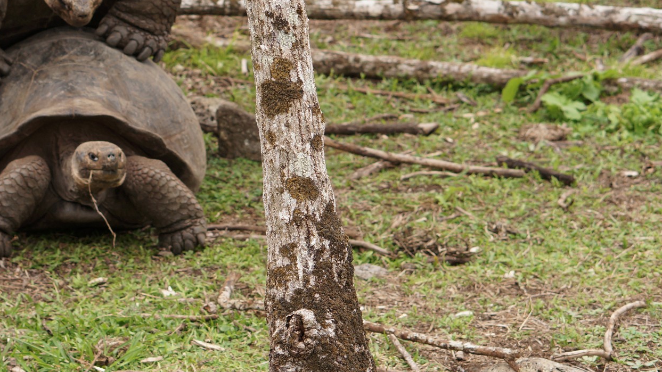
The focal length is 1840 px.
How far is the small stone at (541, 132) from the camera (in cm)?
917.2
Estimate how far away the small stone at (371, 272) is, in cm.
662.5
